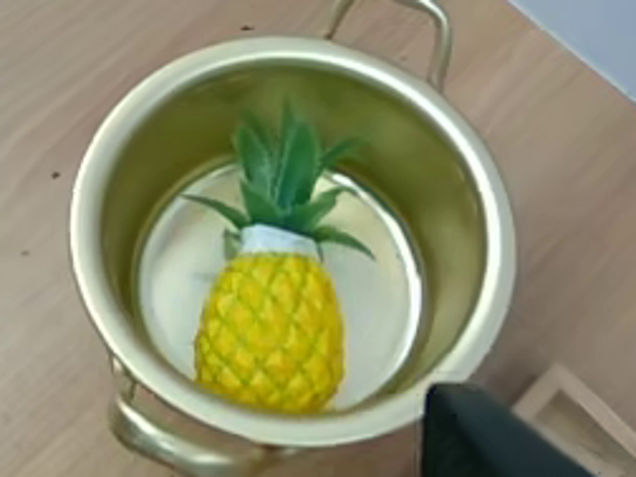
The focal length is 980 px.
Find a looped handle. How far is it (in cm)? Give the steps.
Pixel: (218, 468)
Edge pixels: (112, 401), (253, 475)
Apparent size = √((253 - 112)² + (475 - 401)²) = 159 px
Real size ≈ 5.0 cm
Distance = focal length × real size / apparent size = 980 × 5.0 / 159 = 30.8 cm
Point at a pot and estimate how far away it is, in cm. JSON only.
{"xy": [425, 203], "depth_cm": 41.6}
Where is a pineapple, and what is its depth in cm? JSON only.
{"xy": [268, 347], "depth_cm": 35.3}
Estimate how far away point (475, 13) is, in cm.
50.7
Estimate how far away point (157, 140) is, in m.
0.40
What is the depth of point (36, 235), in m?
0.43
